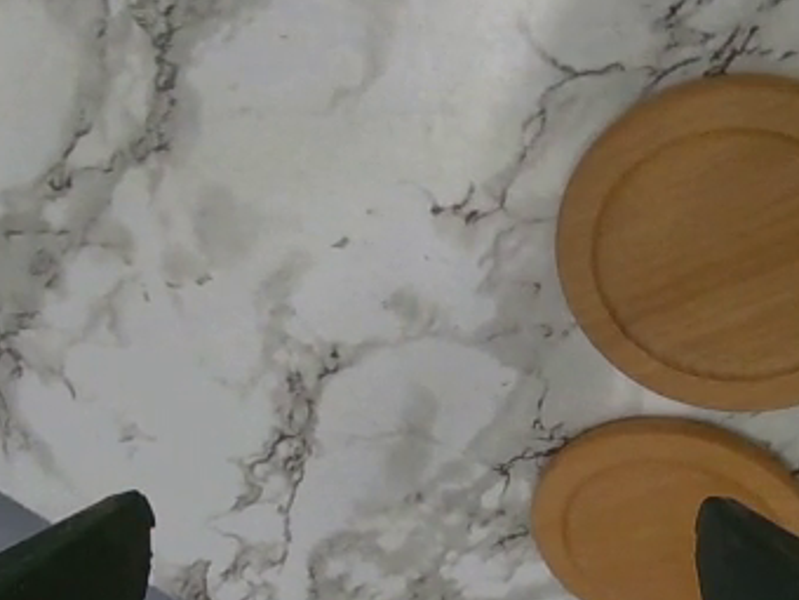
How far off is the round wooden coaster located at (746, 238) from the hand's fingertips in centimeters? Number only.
12.2
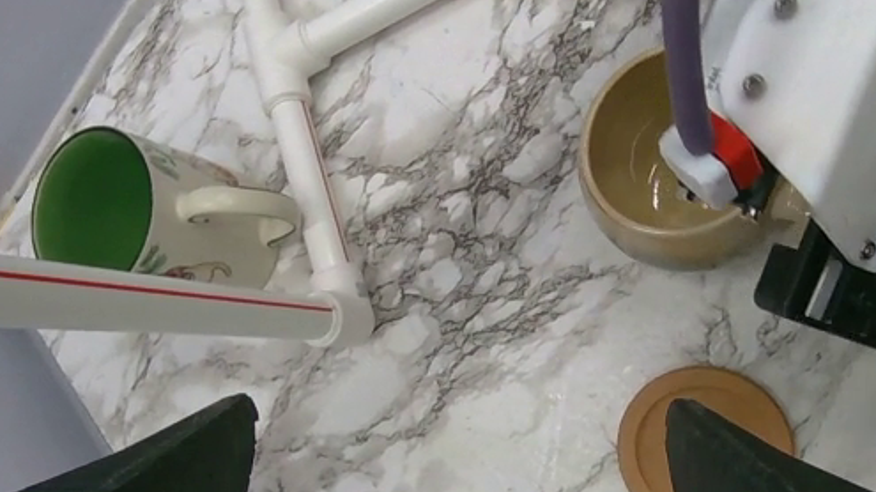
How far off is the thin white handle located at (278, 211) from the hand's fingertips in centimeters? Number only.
29.7
